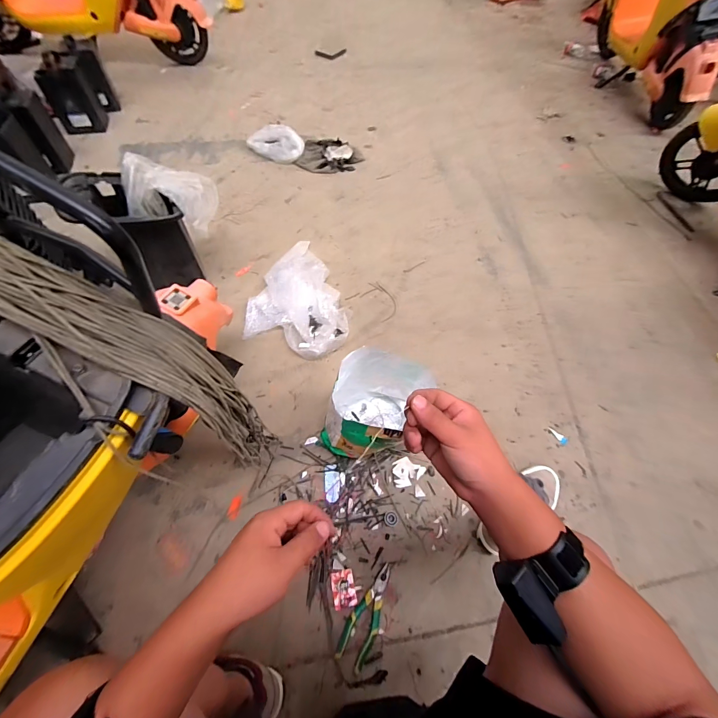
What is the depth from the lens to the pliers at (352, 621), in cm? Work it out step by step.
Edge pixels: (384, 564), (342, 656)
Real span across the view ≈ 22.1 cm
Span in the image = sqrt((384 - 342)^2 + (656 - 564)^2) = 101 px
Focal length ≈ 340 px
Depth = focal length * real span / span in the image = 340 * 22.1 / 101 = 74.4 cm
